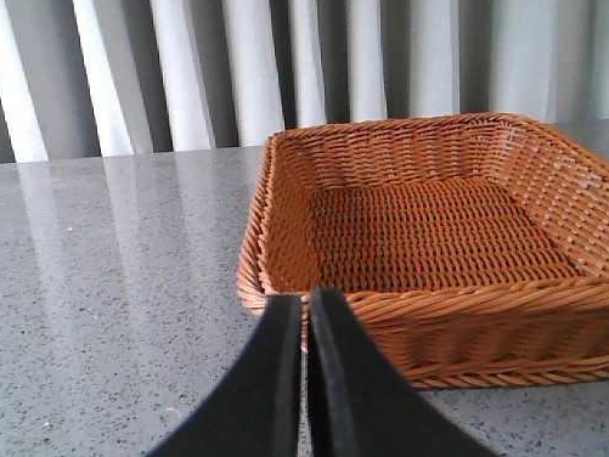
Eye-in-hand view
1. How far from the camera would you say the point at (x=412, y=243) is? Round it.
About 44 centimeters from the camera.
2. Does the point at (x=597, y=253) appear deeper in the image than the point at (x=255, y=266)?
yes
3. If you measured straight from the point at (x=604, y=202) to the point at (x=467, y=446) with a ruler, what would you get? Round it.
Roughly 36 centimeters.
4. How far is the point at (x=604, y=202) from me, looking through this camera? Round it.
That's 38 centimeters.
5. Between the point at (x=426, y=197) and the point at (x=467, y=446), which is at greater depth?
The point at (x=426, y=197) is the farther one.
6. In this picture, how far from the camera is the point at (x=276, y=96)? Round it.
Estimated at 76 centimeters.
